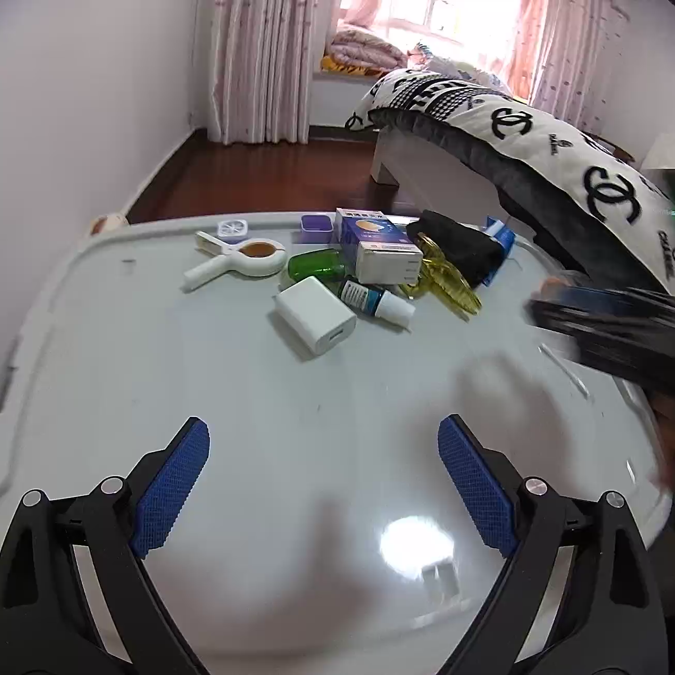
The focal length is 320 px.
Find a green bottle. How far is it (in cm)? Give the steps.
Location: (324, 263)
Endpoints: (288, 270), (344, 263)
Apparent size = √((344 - 288)² + (270 - 263)²) = 56 px
Physical size ≈ 4.7 cm
Depth = focal length × physical size / apparent size = 320 × 4.7 / 56 = 26.9 cm
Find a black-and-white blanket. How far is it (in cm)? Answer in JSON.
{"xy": [488, 118], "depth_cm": 46.4}
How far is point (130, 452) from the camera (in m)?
0.163
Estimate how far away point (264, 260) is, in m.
0.266
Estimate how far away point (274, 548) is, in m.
0.142
